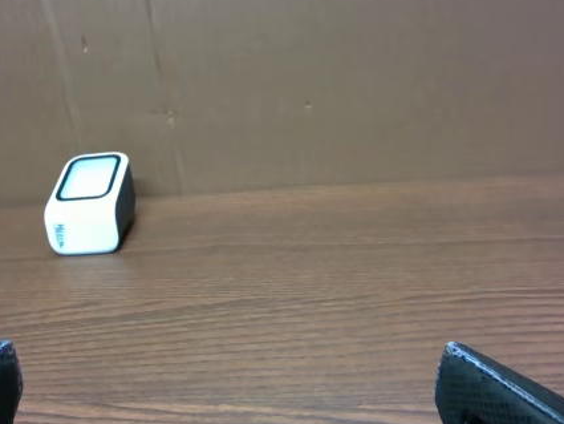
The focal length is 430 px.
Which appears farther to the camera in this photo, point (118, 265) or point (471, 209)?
point (471, 209)

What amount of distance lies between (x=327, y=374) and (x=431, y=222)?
25.7cm

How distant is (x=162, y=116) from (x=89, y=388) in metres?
0.387

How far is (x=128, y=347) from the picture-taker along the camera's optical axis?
35.2 cm

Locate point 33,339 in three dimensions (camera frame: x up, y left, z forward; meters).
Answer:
(-0.116, 0.224, 0.364)

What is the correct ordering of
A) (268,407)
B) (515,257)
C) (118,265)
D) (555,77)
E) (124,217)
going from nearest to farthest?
1. (268,407)
2. (515,257)
3. (118,265)
4. (124,217)
5. (555,77)

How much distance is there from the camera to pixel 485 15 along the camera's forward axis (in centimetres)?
53.3

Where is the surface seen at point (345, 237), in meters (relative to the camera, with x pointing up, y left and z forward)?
(-0.028, -0.069, 0.496)

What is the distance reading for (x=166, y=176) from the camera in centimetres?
62.8

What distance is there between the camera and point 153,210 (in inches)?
23.33

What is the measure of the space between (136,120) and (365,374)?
0.455 meters

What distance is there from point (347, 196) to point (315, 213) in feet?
0.208

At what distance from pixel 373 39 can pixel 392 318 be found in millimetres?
347

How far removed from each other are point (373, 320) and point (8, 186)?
0.596 m

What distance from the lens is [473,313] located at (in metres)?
0.374

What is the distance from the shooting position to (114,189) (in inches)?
19.46

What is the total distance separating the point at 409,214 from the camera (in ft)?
1.747

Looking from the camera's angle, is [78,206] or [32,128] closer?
[78,206]

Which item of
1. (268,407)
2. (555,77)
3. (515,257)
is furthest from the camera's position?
(555,77)

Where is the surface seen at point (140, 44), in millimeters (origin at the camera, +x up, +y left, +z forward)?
(222, 188, 548)

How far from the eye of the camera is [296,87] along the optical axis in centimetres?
57.1

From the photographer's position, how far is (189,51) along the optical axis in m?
0.552

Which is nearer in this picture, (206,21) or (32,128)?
(206,21)
